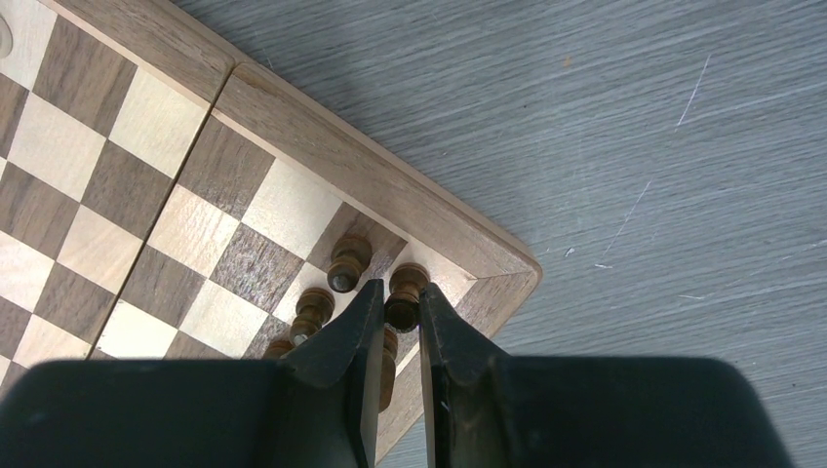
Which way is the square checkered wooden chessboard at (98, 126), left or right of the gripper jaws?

left

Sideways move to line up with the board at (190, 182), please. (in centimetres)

8.1 cm left

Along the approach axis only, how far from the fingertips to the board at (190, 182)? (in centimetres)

3.9 cm

